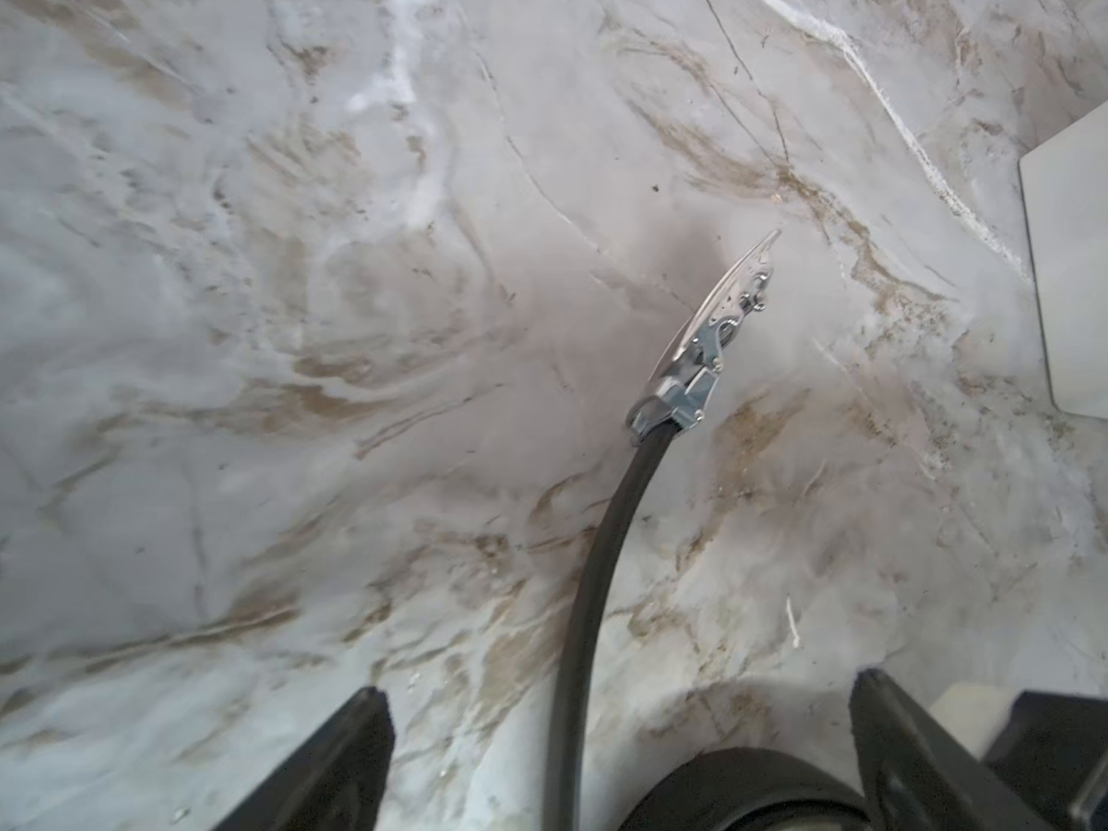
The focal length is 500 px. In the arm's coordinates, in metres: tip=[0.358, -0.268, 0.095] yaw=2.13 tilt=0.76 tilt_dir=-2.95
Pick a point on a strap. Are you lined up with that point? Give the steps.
Strap: at (588, 579)
Spot straight below the gripper: (525, 640)
Error right in the image ≈ 0.020 m
Error up in the image ≈ 0.018 m
Image right, in the arm's axes = (cos(yaw), sin(yaw)) = (cos(2.13), sin(2.13)) = (-0.531, 0.848)
Image up, in the arm's axes = (-sin(yaw), cos(yaw)) = (-0.848, -0.531)
Move = error right × image right + error up × image up = 0.020 × (-0.531, 0.848) + 0.018 × (-0.848, -0.531) = (-0.026, 0.007) m
New position = tip + move = (0.358, -0.268) + (-0.026, 0.007) = (0.332, -0.261) m
Length of the move = √((-0.026)² + 0.007²) = 0.027 m
Lined up (within 0.02 m)? 0.027 ≥ 0.02, so no
